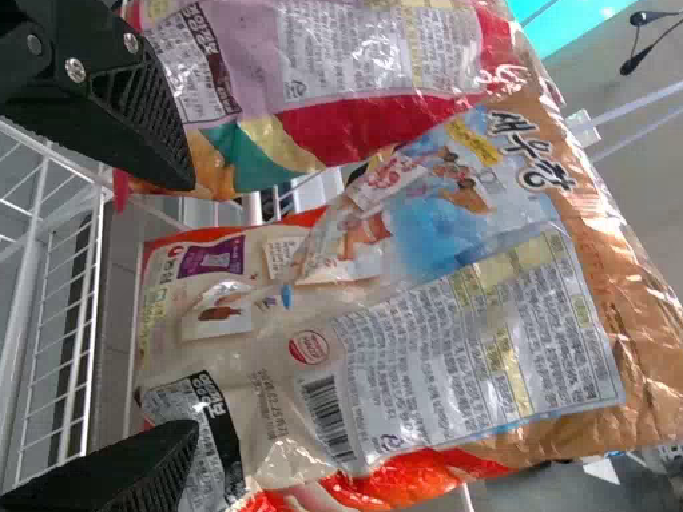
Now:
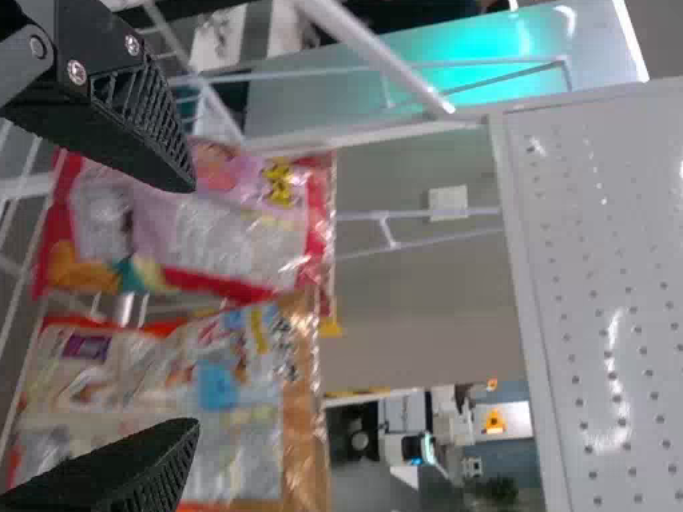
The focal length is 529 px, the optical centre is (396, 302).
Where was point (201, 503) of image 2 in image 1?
[477, 440]
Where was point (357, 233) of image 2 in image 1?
hidden
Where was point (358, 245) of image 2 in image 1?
hidden
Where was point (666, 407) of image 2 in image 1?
out of view
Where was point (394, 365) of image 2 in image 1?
hidden
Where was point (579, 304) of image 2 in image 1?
out of view
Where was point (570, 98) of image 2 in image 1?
out of view
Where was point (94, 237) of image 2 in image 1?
[175, 98]
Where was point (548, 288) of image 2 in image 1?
out of view
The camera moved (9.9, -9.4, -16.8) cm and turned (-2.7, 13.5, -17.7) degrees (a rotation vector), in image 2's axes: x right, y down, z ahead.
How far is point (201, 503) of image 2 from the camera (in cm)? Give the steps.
Same point in image 1: (477, 440)
Lens distortion: small
Without the rotation = (477, 440) rotated by (2.7, -13.5, 17.7) degrees = (312, 413)
Shift in x = 312 - 201 = 111 px
Pixels from centre = 312 - 396 = -84 px
Depth = (focal length · move right - pixels from centre · move ahead) / shift = (529 · 9.9 - (-84) · (-16.8)) / 111 = (5237.1 - 1411.2) / 111 = 3825.9 / 111 = 34.5 cm
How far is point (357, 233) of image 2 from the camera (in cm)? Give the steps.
Same point in image 1: hidden, so can't triangulate
Depth by eye ≈ 166.7 cm
